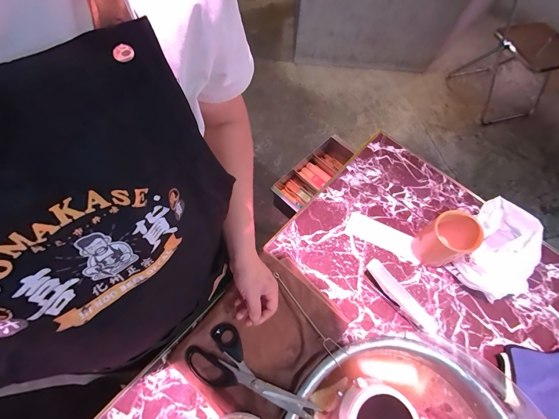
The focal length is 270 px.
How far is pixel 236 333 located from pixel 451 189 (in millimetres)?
618

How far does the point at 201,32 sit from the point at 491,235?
693mm

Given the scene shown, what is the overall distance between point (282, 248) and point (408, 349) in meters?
0.315

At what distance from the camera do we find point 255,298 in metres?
0.462

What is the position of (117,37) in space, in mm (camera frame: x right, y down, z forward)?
(-98, -104, 164)

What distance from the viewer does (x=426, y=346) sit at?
0.527 m

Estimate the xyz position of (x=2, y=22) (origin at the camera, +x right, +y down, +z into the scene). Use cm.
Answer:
(-13.1, -8.9, 12.9)

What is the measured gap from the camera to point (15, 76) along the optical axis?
5.75 inches

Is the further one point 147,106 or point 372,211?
point 372,211

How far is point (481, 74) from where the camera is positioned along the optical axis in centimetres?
194.2

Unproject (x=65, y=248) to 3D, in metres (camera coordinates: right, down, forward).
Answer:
(-0.161, 0.029, 0.205)

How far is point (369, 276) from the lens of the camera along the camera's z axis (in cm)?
58.2

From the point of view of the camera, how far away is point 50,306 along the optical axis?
0.703ft

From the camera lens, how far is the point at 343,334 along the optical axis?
53.6 cm

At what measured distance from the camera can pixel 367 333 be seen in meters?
0.540

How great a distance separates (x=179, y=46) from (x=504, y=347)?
0.733 metres

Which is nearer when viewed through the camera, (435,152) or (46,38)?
(46,38)

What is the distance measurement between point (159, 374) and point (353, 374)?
1.214 feet

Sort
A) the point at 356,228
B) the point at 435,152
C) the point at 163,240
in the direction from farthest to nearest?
the point at 435,152 → the point at 356,228 → the point at 163,240

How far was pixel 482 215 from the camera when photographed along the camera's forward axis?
583 millimetres

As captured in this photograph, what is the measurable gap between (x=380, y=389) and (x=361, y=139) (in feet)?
5.067

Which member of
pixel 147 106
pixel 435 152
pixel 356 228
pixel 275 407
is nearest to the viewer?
pixel 147 106

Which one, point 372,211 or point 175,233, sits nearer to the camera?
point 175,233
